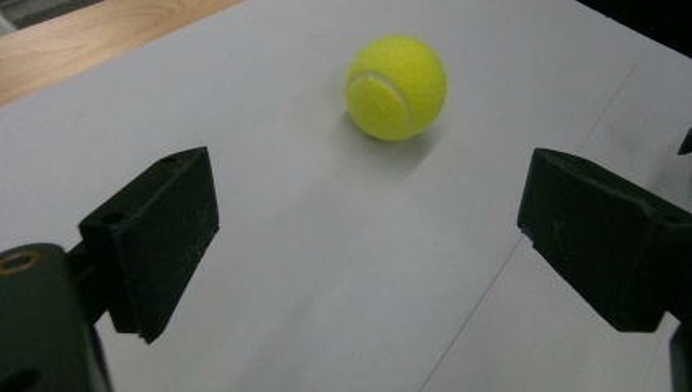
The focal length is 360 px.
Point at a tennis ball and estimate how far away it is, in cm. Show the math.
Position in the image: (395, 77)
Opposite edges: (395, 36), (395, 139)
Size in the image = 139 - 36 = 103 px
Real size: about 6.2 cm
Depth = focal length * real size / size in the image = 360 * 6.2 / 103 = 21.7 cm
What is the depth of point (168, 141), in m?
0.232
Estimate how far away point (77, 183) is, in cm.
20.9
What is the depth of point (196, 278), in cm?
19.0
